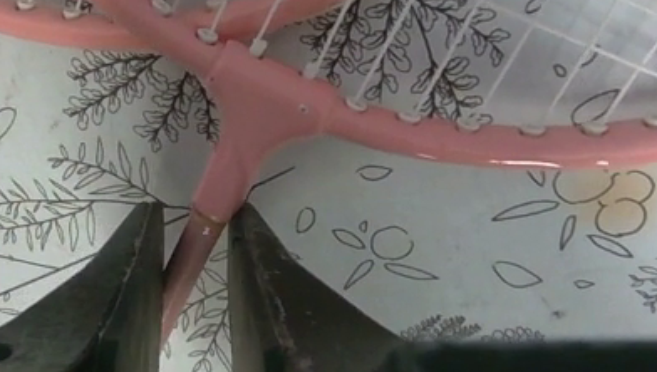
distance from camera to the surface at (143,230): 0.123 m
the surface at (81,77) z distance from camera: 0.144 m
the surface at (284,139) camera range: 0.137 m
